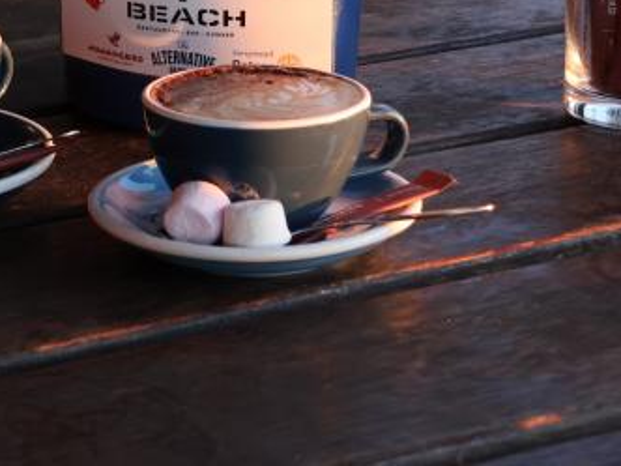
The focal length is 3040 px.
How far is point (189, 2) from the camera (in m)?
1.530
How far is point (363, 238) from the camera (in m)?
1.353
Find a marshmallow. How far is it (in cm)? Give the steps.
Pixel: (257, 223)
Opposite edges: (225, 223), (288, 229)
Size in the image = sqrt((288 - 225)^2 + (229 - 223)^2) = 63 px
Physical size: about 2.8 cm
Distance from the camera = focal length * physical size / size in the image = 3040 * 2.8 / 63 = 135.1 cm
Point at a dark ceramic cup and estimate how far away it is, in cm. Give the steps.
Pixel: (268, 133)
Opposite edges: (146, 122), (406, 148)
Size in the image = sqrt((406 - 146)^2 + (148 - 122)^2) = 261 px
Physical size: about 11.7 cm
Distance from the camera = focal length * physical size / size in the image = 3040 * 11.7 / 261 = 136.3 cm
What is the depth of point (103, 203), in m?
1.399
